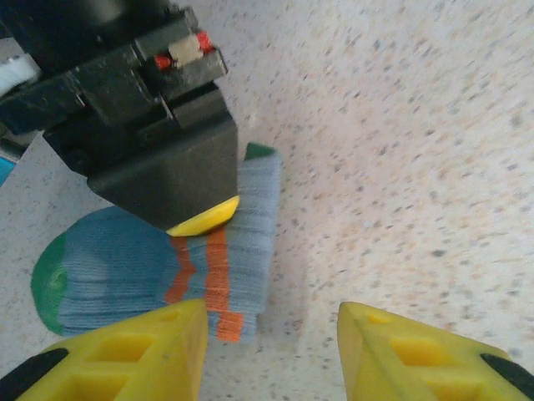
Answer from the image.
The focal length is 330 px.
Do we move right or left to line up with the blue-orange sock at pixel (126, 267)? Reply in plain English.
Left, no doubt.
